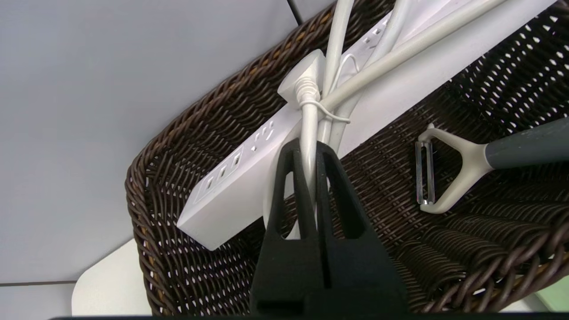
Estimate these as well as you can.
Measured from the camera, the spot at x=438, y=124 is 0.241 meters away.
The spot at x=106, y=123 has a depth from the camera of 0.208 meters.
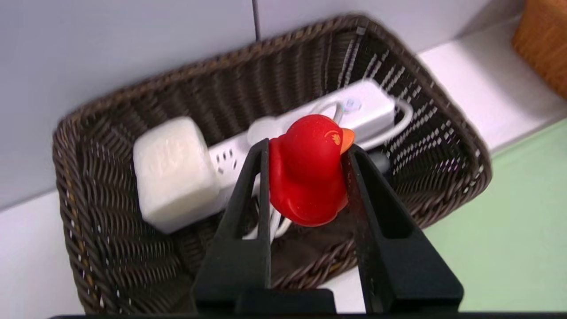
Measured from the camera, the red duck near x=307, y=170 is 0.115 meters away.
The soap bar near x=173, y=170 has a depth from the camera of 0.226 meters.
